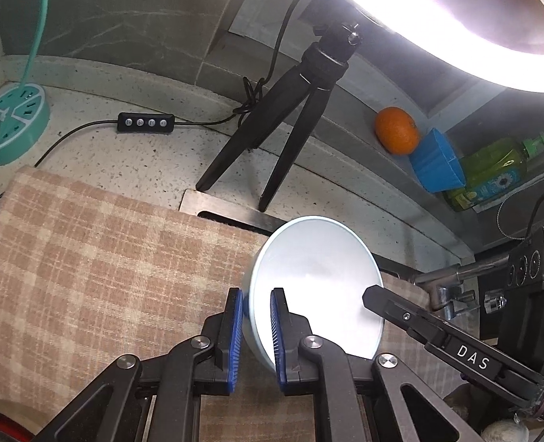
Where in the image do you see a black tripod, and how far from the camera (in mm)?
[267, 114], 179 mm

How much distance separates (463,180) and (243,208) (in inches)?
15.11

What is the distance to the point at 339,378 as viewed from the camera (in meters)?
0.059

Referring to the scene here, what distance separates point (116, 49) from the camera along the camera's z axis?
0.616ft

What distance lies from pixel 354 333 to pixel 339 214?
21.5cm

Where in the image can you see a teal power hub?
(20, 127)

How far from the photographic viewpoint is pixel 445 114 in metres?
0.344

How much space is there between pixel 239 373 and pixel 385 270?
28.1cm

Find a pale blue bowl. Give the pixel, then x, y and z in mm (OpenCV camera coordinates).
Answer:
(317, 282), at (35, 46, 178)

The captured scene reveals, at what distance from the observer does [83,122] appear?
212 mm

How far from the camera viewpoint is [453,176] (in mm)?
302

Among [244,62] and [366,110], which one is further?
[366,110]

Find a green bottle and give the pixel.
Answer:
(495, 171)

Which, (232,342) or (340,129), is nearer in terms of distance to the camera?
(232,342)

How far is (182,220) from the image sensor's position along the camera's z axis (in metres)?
0.199

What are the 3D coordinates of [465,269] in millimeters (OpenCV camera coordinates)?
(307, 71, 289)

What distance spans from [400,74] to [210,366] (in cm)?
45.2

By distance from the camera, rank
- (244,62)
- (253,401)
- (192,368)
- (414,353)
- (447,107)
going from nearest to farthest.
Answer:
(192,368), (253,401), (244,62), (414,353), (447,107)

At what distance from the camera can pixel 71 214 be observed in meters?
0.154

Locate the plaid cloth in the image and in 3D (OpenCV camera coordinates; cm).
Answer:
(103, 270), at (-13.0, 3.8, 15.4)

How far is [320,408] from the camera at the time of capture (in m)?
0.050

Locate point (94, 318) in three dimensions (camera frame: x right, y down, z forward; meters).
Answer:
(-0.132, 0.072, 0.136)

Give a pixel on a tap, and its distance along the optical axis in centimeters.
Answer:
[444,282], 31.6 centimeters
